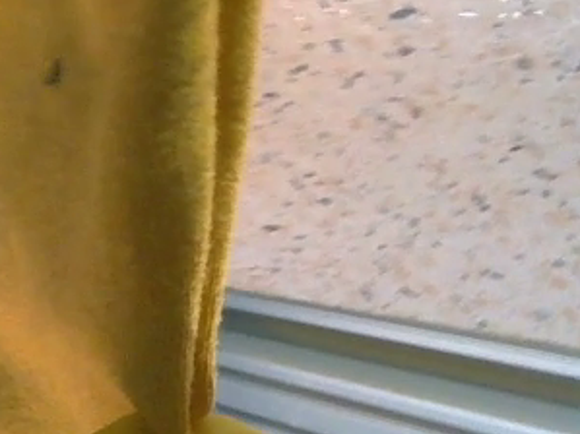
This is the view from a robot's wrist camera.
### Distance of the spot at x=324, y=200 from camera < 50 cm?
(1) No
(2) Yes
2

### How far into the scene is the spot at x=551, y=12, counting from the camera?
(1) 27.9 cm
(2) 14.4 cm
2

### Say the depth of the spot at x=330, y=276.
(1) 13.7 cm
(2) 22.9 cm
2

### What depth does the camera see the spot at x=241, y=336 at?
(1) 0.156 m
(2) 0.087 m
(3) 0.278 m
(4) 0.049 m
3

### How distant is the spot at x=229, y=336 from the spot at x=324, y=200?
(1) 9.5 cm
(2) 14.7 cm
1

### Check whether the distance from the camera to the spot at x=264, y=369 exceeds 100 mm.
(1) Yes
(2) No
1

